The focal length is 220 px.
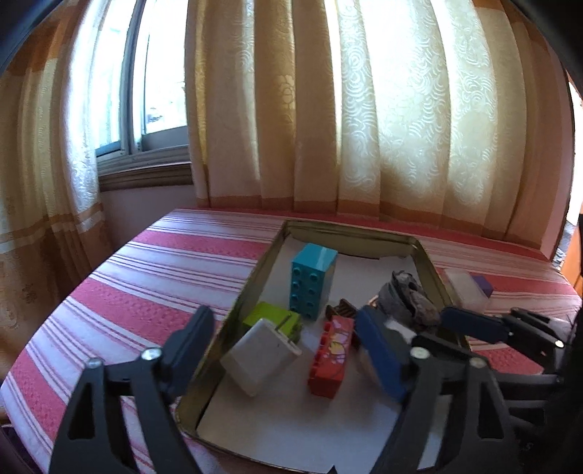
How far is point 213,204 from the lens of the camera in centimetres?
49.8

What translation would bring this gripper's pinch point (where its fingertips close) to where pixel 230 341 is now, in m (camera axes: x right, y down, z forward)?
(-0.042, 0.037, 0.028)

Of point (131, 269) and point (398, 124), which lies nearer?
point (131, 269)

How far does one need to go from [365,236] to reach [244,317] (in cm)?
20.1

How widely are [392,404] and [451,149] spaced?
1.605 ft

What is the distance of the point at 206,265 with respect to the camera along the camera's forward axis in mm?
297

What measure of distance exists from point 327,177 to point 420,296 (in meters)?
0.313

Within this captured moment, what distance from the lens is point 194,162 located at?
0.443 meters

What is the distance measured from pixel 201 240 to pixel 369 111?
0.376 metres

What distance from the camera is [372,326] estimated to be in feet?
0.299

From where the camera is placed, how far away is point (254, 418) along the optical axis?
0.122 m

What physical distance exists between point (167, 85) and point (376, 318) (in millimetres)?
820

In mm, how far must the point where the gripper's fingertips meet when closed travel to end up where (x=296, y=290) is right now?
68

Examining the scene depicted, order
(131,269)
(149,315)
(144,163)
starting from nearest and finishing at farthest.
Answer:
1. (149,315)
2. (131,269)
3. (144,163)

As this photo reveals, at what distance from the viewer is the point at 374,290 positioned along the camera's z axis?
0.250 meters

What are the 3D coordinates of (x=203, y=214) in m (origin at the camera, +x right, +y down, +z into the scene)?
(-0.178, -0.077, 0.463)

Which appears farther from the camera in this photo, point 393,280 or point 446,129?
point 446,129

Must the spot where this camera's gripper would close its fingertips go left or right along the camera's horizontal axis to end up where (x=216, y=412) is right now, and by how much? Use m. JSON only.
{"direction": "left", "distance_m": 0.048}

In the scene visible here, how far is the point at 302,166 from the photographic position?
412 millimetres

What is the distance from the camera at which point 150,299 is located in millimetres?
230

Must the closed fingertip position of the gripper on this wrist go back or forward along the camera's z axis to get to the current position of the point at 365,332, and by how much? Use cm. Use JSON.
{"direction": "back", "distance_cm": 3.4}

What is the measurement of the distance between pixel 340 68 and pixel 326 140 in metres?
0.149

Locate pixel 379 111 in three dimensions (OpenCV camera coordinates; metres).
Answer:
(0.191, -0.281, 0.359)

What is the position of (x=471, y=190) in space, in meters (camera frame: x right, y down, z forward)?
(0.425, -0.135, 0.362)

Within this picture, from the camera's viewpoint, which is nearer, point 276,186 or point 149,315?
point 149,315

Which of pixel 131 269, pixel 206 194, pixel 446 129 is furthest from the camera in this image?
pixel 206 194

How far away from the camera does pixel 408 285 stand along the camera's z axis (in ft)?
0.608
